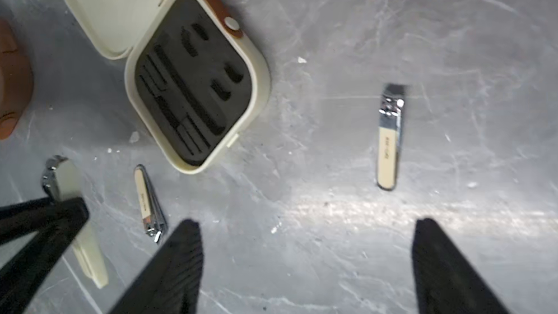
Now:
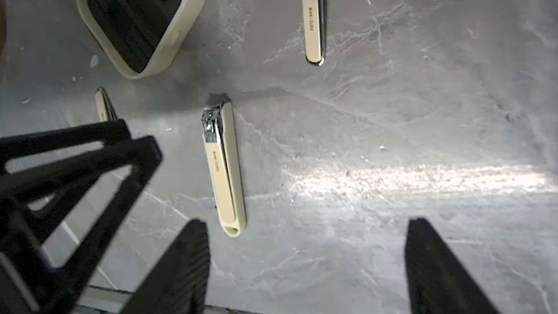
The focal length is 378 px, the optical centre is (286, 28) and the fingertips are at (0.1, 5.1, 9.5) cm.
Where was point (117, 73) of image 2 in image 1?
[163, 159]
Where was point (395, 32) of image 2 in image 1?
[474, 173]
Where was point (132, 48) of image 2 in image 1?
[183, 138]
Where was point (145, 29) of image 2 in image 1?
[200, 122]
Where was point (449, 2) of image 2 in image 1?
[533, 156]
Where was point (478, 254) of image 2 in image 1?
out of view
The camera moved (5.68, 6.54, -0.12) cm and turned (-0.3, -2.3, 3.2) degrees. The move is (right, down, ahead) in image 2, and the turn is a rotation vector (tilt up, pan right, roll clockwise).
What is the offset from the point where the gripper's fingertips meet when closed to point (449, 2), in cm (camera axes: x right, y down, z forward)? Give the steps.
Match in image 1: (533, 156)
Lens distortion: small, but non-square pixels can throw off triangulation
Depth by eye: about 19.1 cm
Right of the camera = (x - centre x) * depth / focal length = (449 - 286) * 19.1 / 378 = 8.2 cm
Down from the camera = (y - centre y) * depth / focal length = (2 - 28) * 19.1 / 378 = -1.3 cm
From the fingertips = (right, down, depth) - fingertips = (8.2, -1.3, 19.1) - (0.1, 5.1, 9.5) = (8.1, -6.4, 9.6) cm
Is that point where the fingertips would close? no
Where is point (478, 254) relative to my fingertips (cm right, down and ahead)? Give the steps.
Match in image 1: out of view, so can't triangulate
Depth by eye: about 19.1 cm
Right of the camera: about 9.6 cm
Down from the camera: about 10.7 cm
From the fingertips = (right, down, depth) - fingertips = (9.6, 10.7, 19.1) - (0.1, 5.1, 9.5) = (9.5, 5.6, 9.6) cm
Is that point where the fingertips would close? no
